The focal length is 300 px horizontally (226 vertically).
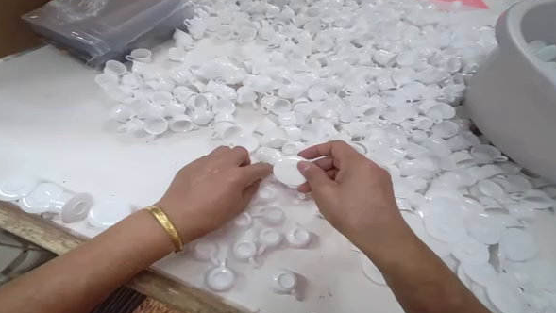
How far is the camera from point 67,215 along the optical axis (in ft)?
0.88

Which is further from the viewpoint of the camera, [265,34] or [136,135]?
[265,34]

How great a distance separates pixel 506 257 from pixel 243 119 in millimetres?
354

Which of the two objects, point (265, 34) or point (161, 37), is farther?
point (265, 34)

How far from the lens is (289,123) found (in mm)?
396

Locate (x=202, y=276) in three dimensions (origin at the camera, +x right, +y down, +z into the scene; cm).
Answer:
(-7.4, 15.2, 28.9)

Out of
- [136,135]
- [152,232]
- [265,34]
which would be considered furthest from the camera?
[265,34]

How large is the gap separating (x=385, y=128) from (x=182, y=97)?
27.6cm

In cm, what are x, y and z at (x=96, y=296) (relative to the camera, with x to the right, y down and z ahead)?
(-12.4, 12.7, 19.7)

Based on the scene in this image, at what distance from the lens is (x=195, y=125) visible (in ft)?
1.23

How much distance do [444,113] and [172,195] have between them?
39.3 cm

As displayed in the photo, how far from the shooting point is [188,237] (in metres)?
0.24

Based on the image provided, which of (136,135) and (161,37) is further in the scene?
(161,37)

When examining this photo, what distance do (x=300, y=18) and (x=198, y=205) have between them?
484 millimetres

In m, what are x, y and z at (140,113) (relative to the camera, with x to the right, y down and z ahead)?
(-0.175, -0.073, 0.355)

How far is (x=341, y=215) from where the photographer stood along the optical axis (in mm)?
242

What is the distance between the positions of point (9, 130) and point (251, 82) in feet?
1.04

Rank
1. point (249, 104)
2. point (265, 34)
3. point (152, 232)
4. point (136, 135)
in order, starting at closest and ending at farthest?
point (152, 232)
point (136, 135)
point (249, 104)
point (265, 34)

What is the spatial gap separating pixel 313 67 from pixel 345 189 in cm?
31.5

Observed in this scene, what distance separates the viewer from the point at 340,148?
0.28 m

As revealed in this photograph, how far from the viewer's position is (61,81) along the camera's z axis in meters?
0.36

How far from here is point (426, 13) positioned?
59.1cm

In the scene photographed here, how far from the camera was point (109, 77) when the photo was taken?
1.233 ft
